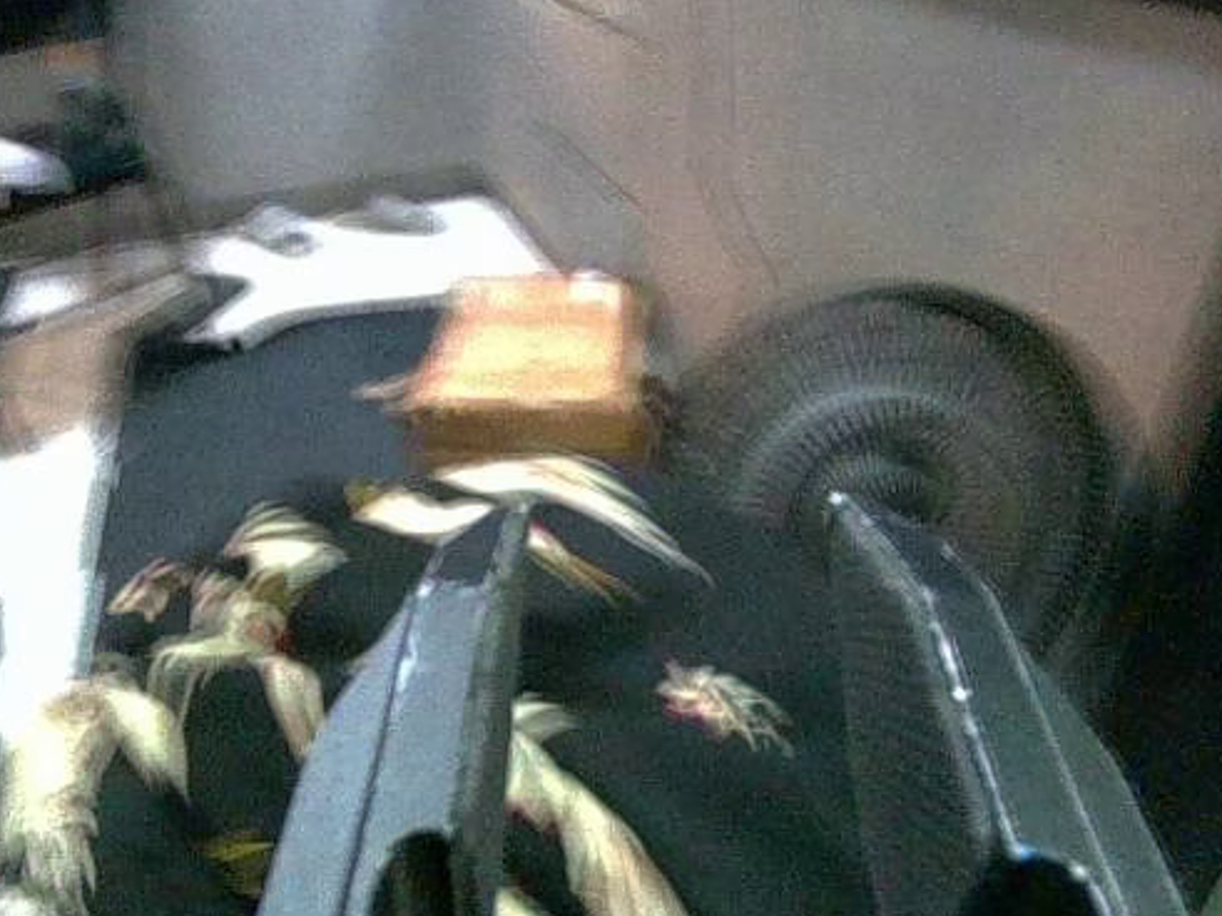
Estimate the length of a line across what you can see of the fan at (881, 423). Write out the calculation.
Actual span ≈ 31.7 cm
Opposite edges: (714, 356), (1134, 526)
Apparent span = √((1134 − 714)² + (526 − 356)²) = 453 px
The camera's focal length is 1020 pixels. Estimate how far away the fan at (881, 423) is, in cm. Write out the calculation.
Distance = focal length × actual span / apparent span = 1020 × 31.7 / 453 = 71.4 cm
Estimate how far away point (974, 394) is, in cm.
70.5
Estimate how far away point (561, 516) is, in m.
0.43
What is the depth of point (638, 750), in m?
0.36
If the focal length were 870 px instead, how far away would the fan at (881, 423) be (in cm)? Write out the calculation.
Distance = focal length × actual span / apparent span = 870 × 31.7 / 453 = 60.9 cm
